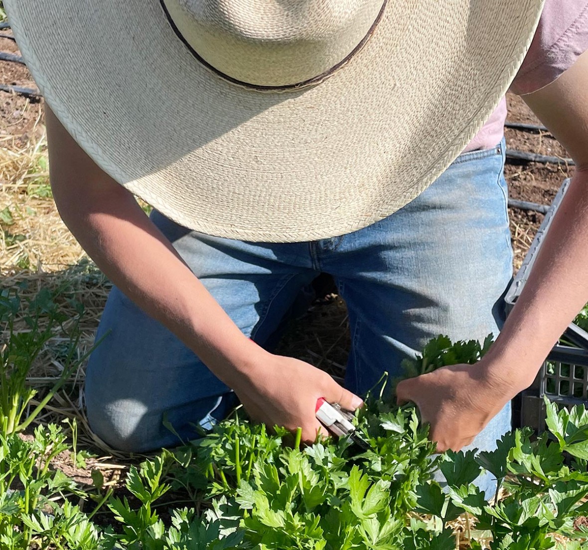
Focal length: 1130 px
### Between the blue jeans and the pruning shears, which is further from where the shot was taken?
blue jeans

